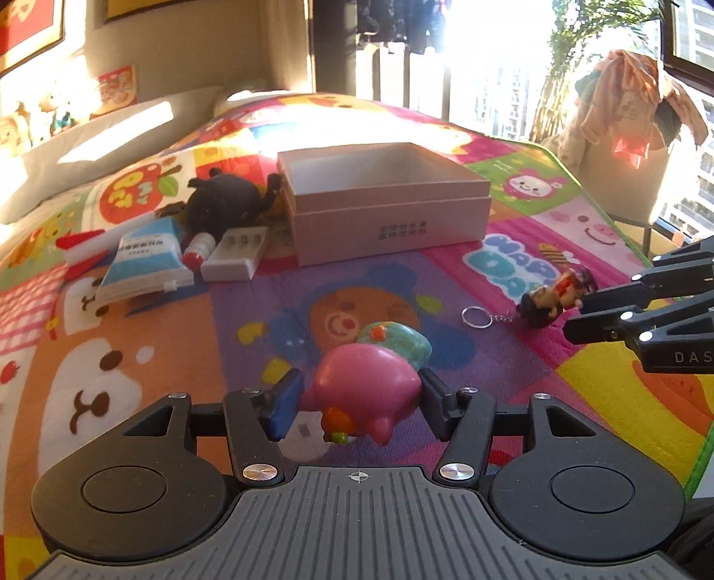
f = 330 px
Prompt: what depth is the spot at pixel (x=613, y=273) at
(Unit: centimetres) Format: JSON
Response: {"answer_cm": 28.9}

Prompt: How far away from the viewer does the doll seen at (x=554, y=296) sit, in centimetres? Format: JSON
Response: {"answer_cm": 19.6}

Prompt: The black plush is how far from the camera, in centimetres? Format: JSON
Response: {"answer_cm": 31.0}

Prompt: Would you say the spot at pixel (x=125, y=472) or the spot at pixel (x=331, y=236) is farther from the camera? Format: JSON
Response: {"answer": "spot at pixel (x=331, y=236)"}

